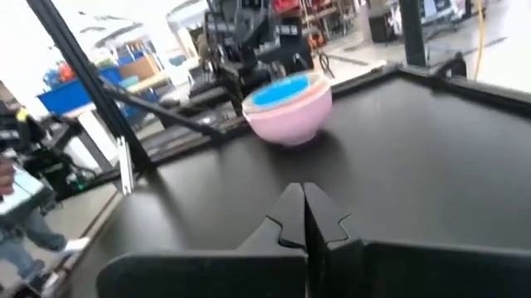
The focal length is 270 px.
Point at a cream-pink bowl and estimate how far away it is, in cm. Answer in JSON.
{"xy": [286, 122], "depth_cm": 47.9}
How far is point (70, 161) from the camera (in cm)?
67.7
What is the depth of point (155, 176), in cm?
63.1
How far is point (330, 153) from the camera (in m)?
0.449
